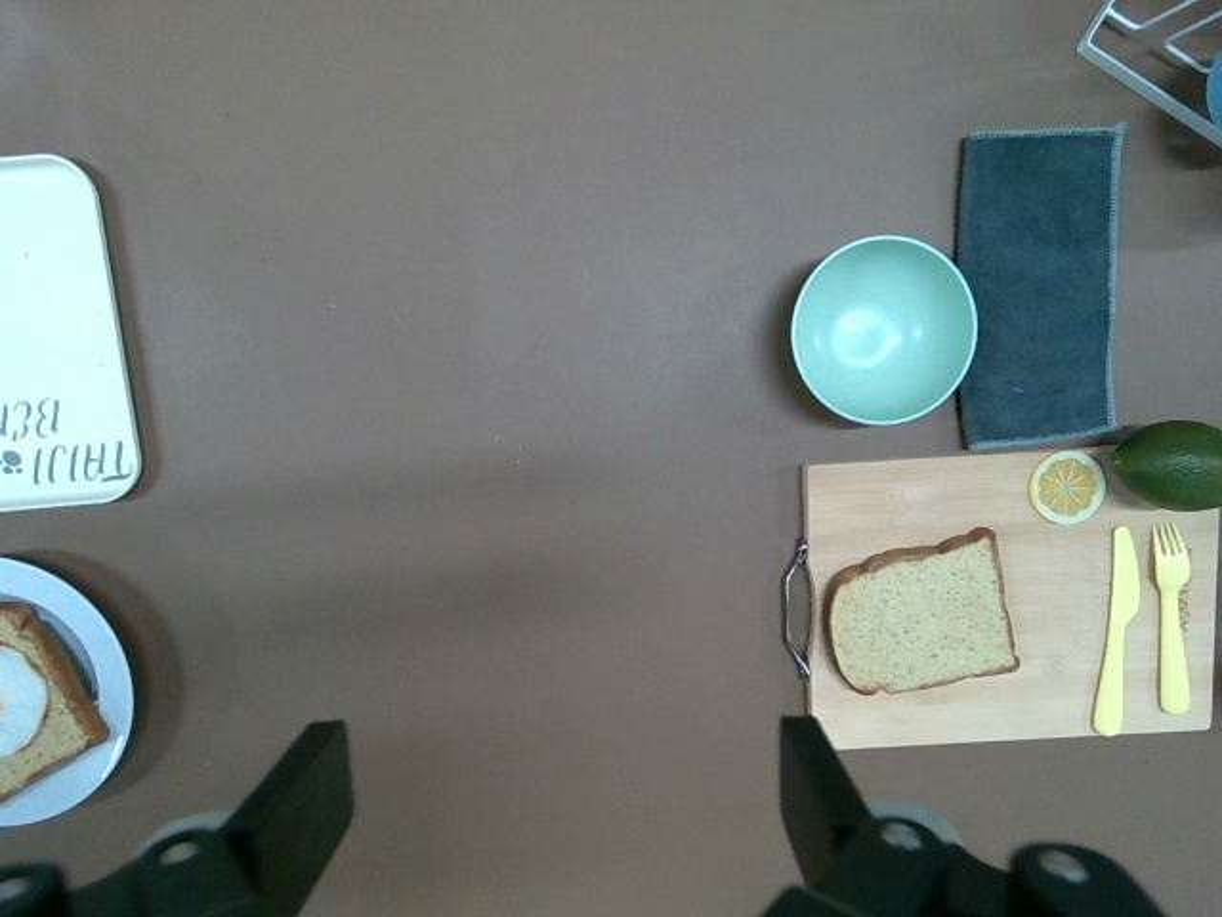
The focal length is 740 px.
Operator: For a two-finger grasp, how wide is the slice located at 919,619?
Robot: 13.9 centimetres
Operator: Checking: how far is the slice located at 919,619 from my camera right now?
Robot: 57.5 centimetres
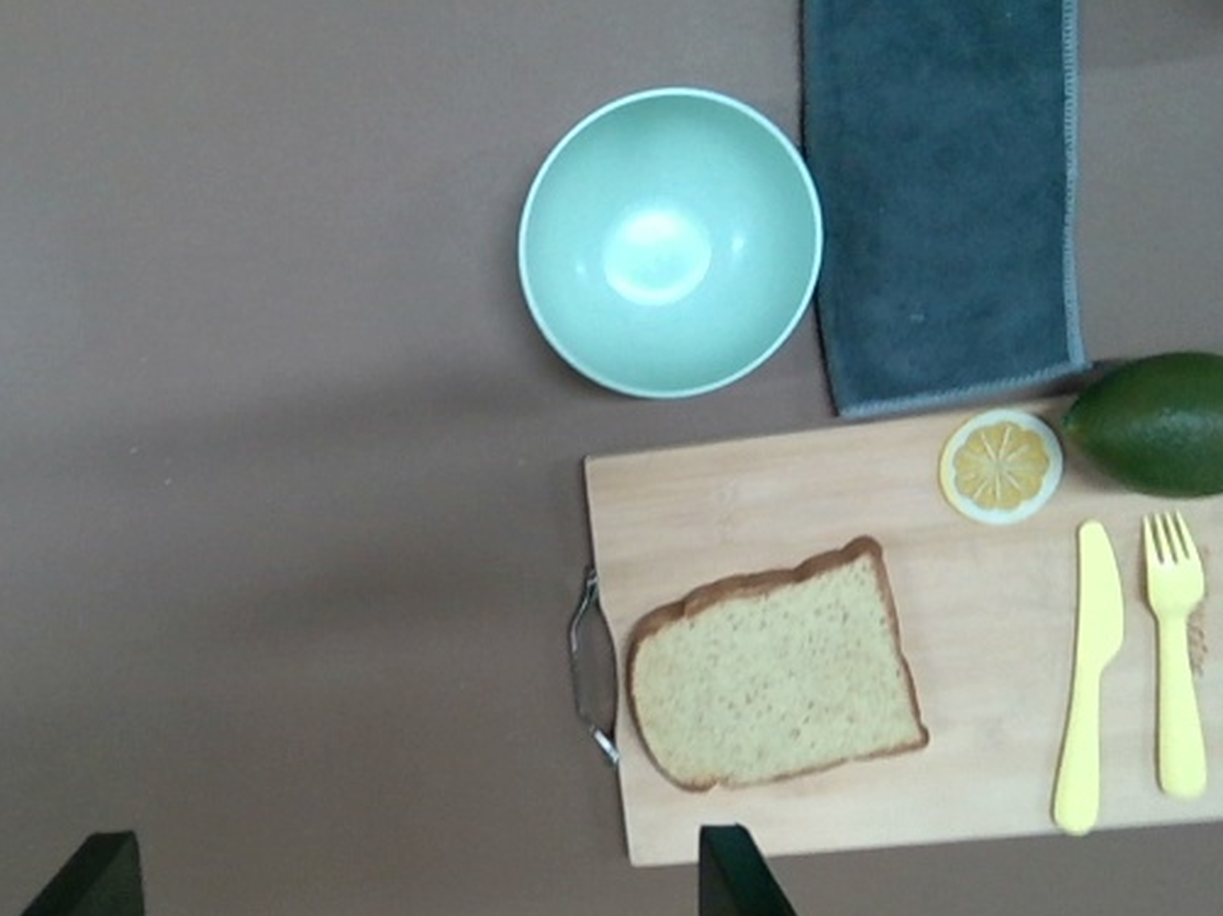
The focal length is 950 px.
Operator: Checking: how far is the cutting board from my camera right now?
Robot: 48.8 centimetres
